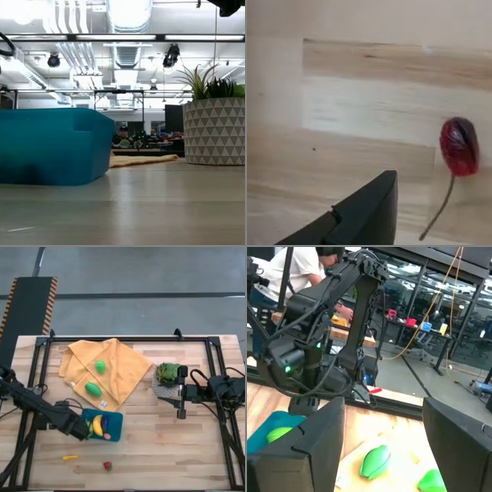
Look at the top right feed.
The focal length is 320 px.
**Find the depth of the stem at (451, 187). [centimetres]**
The stem at (451, 187) appears at a camera distance of 14.3 centimetres.

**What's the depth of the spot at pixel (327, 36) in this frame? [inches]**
In this image, the depth of the spot at pixel (327, 36) is roughly 6.2 inches.

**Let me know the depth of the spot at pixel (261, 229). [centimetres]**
The spot at pixel (261, 229) sits 19.2 centimetres from the camera.

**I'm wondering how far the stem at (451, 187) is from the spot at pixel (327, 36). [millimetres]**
The direct distance between the spot at pixel (327, 36) and the stem at (451, 187) works out to 92 millimetres.

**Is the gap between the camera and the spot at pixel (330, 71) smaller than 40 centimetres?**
yes

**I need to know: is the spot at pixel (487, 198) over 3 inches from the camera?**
yes

